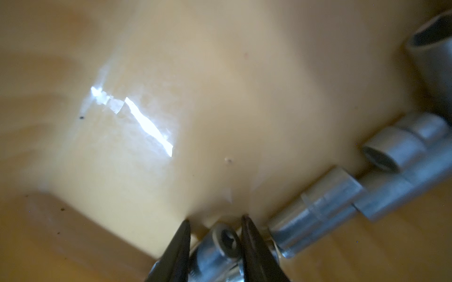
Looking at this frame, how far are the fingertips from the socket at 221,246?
18 millimeters.
